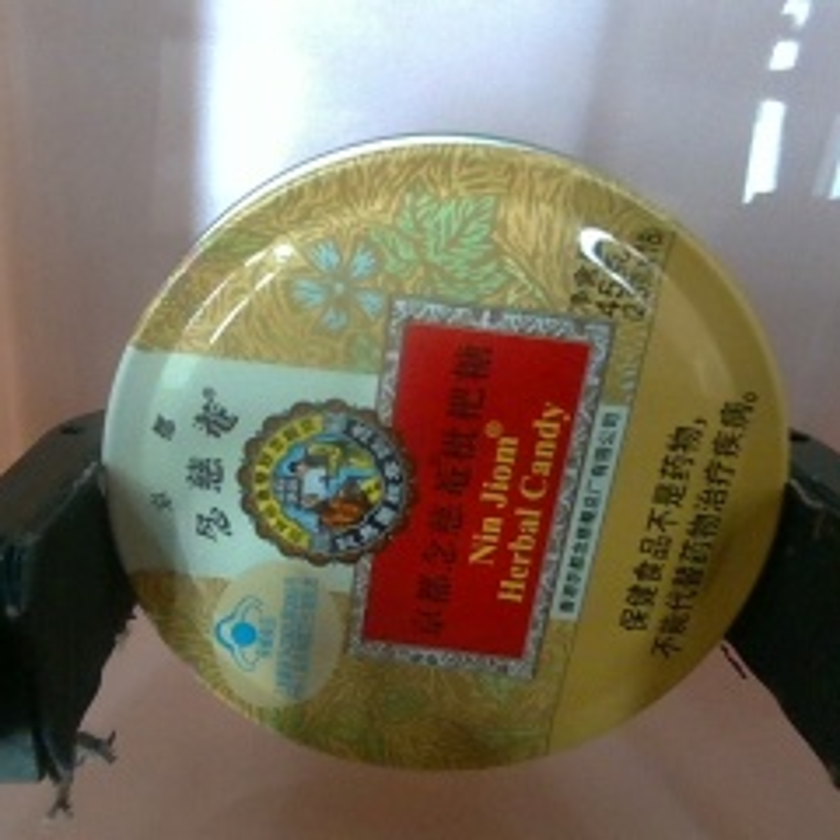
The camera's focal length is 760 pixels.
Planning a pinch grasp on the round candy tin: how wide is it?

roughly 6.9 cm

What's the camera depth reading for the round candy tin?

roughly 7.6 cm

